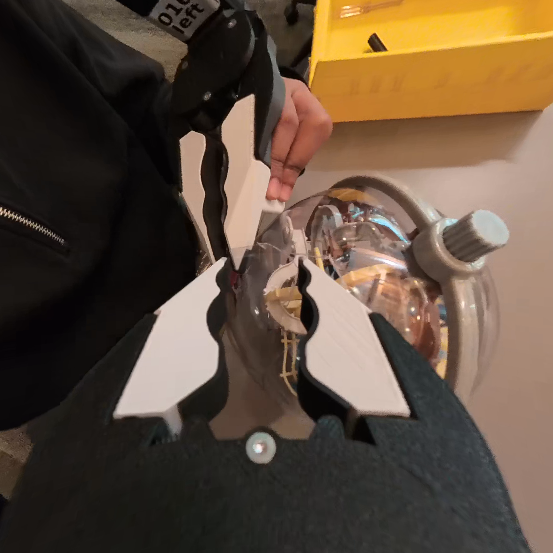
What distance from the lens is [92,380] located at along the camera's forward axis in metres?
0.067

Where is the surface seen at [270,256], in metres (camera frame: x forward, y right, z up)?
(0.170, -0.004, 0.013)

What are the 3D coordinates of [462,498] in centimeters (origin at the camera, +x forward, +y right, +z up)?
(4.8, 3.5, -4.2)

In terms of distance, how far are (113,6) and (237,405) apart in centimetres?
230.6

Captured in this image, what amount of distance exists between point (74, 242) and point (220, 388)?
28.0 centimetres

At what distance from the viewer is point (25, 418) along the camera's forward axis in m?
0.245

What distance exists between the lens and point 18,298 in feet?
0.728

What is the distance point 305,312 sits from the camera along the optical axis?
109 millimetres

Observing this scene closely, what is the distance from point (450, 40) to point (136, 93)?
1.388 feet

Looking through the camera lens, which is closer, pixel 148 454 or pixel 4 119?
pixel 148 454

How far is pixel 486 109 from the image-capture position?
0.332 meters

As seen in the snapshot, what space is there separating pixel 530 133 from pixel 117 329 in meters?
0.562

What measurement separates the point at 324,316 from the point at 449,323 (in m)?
0.086

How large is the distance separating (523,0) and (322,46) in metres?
0.269

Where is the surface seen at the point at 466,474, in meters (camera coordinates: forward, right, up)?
(0.052, 0.038, -0.040)

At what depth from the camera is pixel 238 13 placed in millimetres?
160

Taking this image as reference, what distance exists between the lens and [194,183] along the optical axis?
0.555 ft

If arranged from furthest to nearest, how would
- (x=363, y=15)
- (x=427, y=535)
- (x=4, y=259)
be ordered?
(x=363, y=15)
(x=4, y=259)
(x=427, y=535)

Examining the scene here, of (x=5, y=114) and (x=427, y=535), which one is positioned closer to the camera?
(x=427, y=535)

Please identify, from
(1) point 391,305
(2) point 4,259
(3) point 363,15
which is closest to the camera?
(1) point 391,305

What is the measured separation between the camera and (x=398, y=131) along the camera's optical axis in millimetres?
358

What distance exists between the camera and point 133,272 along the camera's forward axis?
0.326 meters

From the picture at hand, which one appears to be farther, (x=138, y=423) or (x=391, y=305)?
(x=391, y=305)
